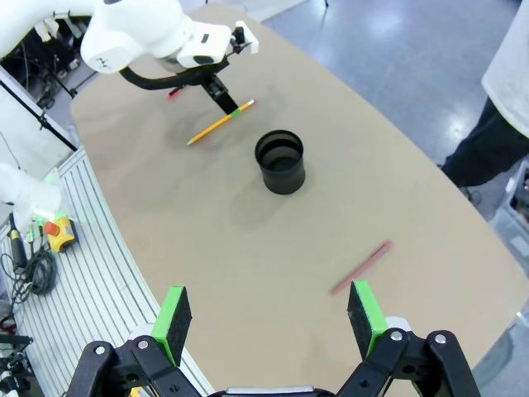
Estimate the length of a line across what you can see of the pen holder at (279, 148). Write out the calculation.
Actual span: about 11.6 cm
Edges: (277, 130), (281, 193)
Apparent span = sqrt((281 - 277)^2 + (193 - 130)^2) = 63 px
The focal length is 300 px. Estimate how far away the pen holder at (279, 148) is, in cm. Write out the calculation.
Distance from the camera = focal length * actual span / apparent span = 300 * 11.6 / 63 = 55.2 cm
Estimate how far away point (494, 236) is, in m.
0.468
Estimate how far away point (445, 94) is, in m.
1.643
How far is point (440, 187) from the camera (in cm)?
52.1
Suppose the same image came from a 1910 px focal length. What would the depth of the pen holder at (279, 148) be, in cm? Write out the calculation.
Distance from the camera = focal length * actual span / apparent span = 1910 * 11.6 / 63 = 351.7 cm
